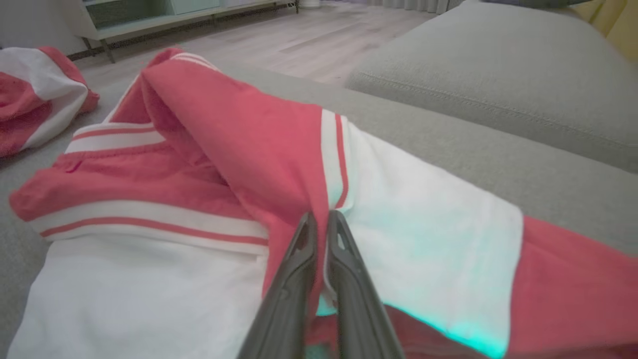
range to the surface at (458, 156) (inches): 7.7
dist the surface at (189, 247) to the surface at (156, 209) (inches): 1.1
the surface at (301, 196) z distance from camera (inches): 4.1
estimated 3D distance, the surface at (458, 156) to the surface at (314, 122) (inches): 5.1
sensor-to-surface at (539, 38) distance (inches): 21.6
